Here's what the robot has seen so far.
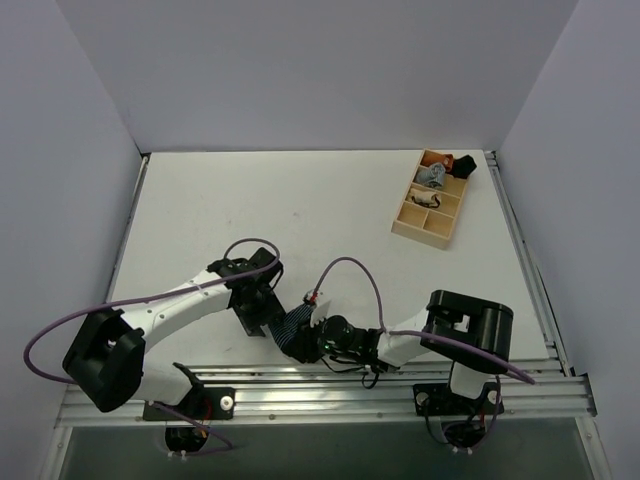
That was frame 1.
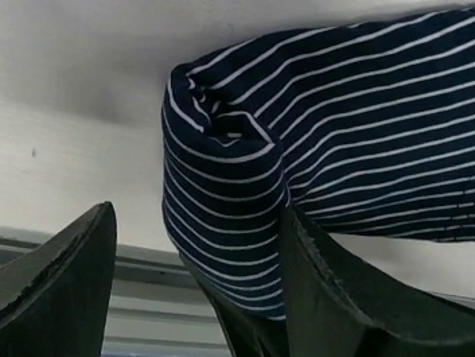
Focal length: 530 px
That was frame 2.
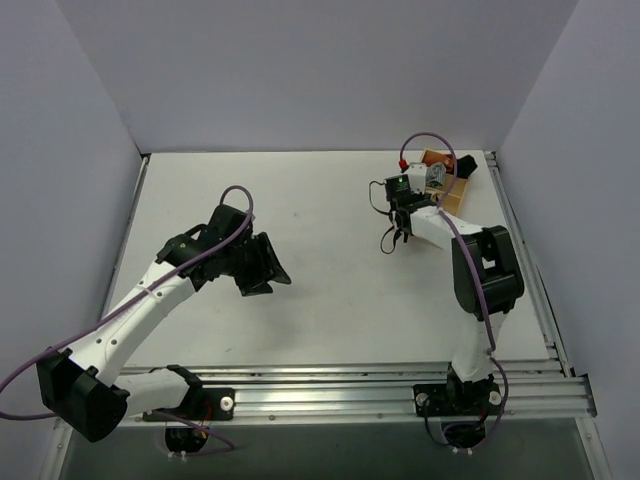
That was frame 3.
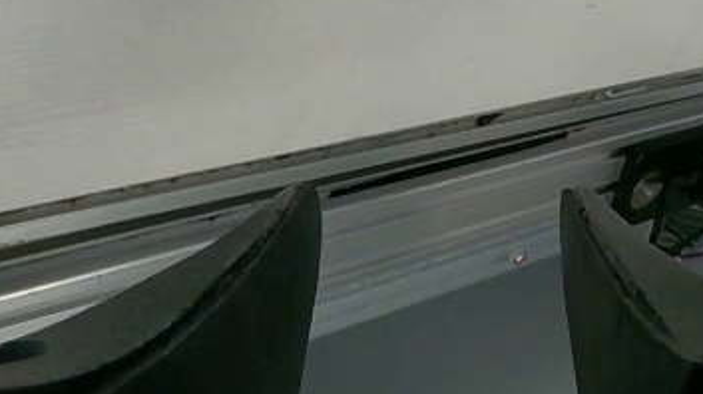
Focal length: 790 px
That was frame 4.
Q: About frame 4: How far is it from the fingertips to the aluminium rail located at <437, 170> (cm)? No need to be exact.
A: 28cm
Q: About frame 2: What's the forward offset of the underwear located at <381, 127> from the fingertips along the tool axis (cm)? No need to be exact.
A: 4cm
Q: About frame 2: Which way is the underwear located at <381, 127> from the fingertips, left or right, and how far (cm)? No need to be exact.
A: right 6cm
